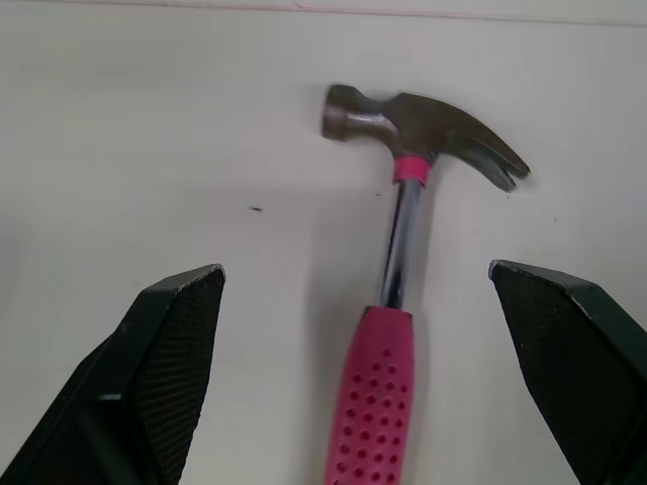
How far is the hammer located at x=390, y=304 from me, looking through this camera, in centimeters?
roughly 12.4cm
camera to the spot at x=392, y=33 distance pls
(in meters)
roughly 0.166m
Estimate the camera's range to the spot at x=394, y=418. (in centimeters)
roughly 11.2cm
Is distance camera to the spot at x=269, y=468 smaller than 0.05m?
no
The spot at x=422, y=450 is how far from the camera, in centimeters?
roughly 11.7cm
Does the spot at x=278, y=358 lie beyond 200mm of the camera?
no
